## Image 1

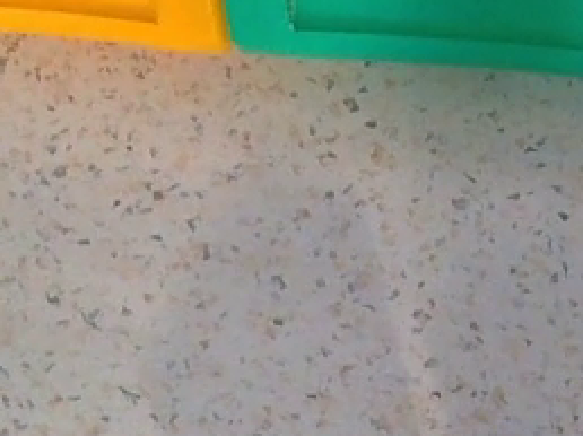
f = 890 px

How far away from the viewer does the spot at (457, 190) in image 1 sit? Approximately 0.234 m.
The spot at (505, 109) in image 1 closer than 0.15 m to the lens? No.
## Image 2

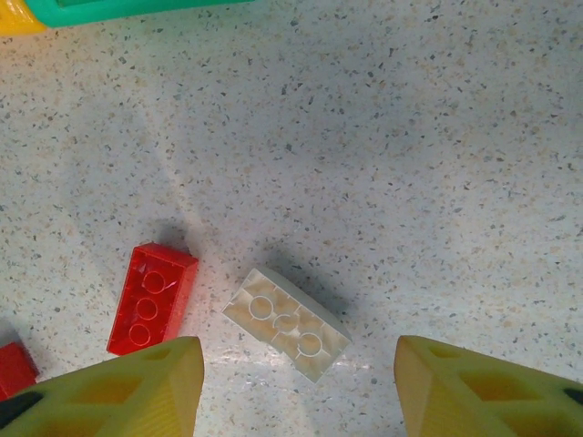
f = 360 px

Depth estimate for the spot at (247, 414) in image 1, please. Approximately 0.241 m.
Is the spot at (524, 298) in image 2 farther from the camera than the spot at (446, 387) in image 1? No.
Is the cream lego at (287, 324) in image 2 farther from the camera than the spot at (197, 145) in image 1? No.
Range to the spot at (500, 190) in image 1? Approximately 0.232 m.
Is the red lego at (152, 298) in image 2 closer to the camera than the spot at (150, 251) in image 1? Yes.
